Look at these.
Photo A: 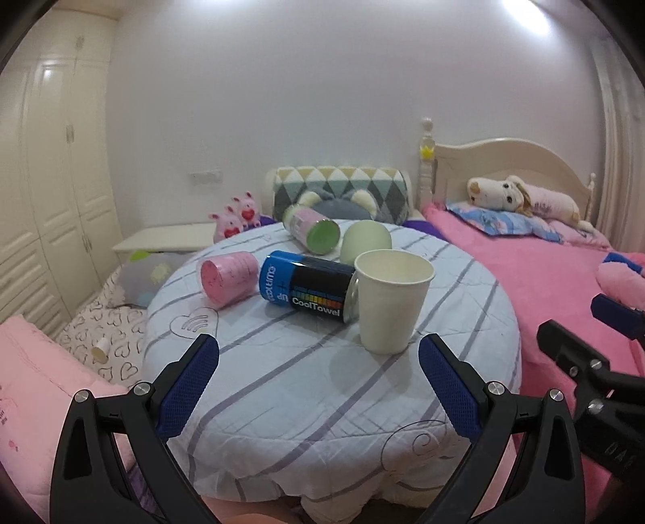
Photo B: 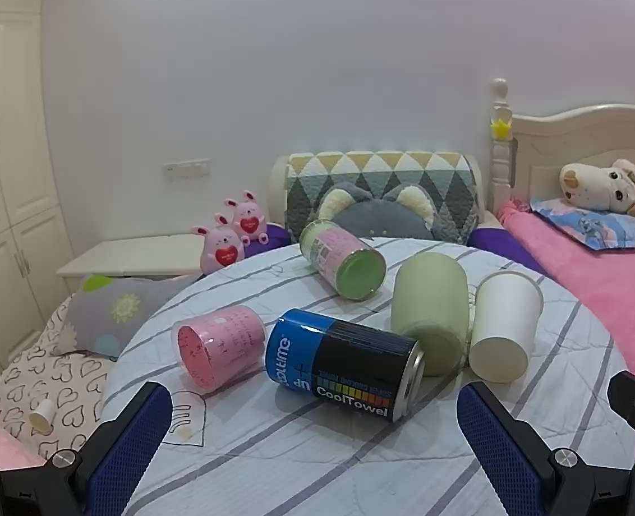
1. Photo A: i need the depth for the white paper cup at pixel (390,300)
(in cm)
About 18.8 centimeters
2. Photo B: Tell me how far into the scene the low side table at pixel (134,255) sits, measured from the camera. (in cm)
About 134.6 centimeters
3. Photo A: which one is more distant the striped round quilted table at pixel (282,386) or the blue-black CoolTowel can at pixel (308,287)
The blue-black CoolTowel can
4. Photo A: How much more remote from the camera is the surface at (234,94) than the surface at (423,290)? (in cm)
About 91.5 centimeters
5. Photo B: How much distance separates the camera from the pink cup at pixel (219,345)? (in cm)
About 25.3 centimeters
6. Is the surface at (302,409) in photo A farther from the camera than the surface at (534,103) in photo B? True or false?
False
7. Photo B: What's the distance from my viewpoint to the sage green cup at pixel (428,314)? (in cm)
About 26.1 centimeters
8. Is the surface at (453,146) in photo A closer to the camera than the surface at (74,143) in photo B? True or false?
True
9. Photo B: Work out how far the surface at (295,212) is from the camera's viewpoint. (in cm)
About 115.9 centimeters
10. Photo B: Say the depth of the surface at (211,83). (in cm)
About 123.2 centimeters
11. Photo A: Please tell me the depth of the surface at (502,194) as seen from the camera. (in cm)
About 97.9 centimeters
